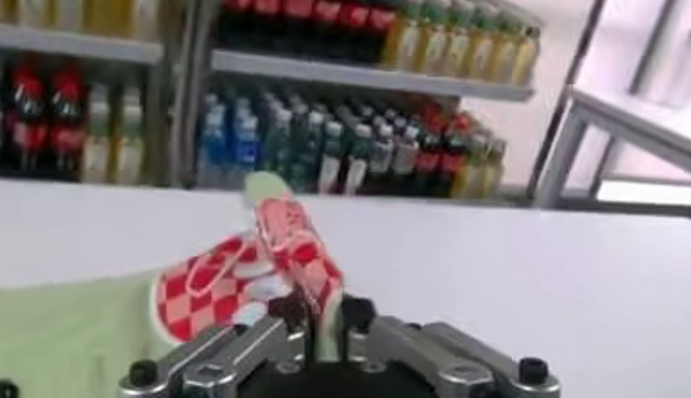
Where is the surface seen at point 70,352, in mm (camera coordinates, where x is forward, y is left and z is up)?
(294, 141, -79)

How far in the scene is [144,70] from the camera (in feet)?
4.543

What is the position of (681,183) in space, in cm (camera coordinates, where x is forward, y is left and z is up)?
(301.8, -160.7, 7.9)

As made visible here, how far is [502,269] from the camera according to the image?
49.9 centimetres

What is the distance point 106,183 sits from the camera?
1.267 meters

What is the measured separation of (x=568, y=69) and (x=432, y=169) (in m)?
0.426

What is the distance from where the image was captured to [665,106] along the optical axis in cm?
148.6

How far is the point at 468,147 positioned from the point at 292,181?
490mm

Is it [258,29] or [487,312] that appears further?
[258,29]

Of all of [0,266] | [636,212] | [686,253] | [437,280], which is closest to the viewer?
[0,266]

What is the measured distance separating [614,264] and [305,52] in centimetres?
93.6

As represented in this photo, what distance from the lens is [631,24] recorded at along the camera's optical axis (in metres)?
2.462

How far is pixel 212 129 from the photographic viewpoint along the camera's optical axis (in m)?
1.315

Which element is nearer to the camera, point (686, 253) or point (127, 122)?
point (686, 253)

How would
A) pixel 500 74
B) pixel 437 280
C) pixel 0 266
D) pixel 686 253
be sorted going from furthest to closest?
pixel 500 74 → pixel 686 253 → pixel 437 280 → pixel 0 266

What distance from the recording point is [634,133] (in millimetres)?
1308

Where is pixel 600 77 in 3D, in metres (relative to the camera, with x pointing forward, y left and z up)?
(2.542, -1.050, 0.504)

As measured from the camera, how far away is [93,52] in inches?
44.18

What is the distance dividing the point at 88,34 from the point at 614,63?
215.6 centimetres

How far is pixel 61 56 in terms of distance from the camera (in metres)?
1.281

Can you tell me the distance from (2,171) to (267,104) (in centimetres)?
60.9

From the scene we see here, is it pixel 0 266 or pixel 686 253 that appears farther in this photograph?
pixel 686 253

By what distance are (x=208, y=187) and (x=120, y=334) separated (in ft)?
3.481
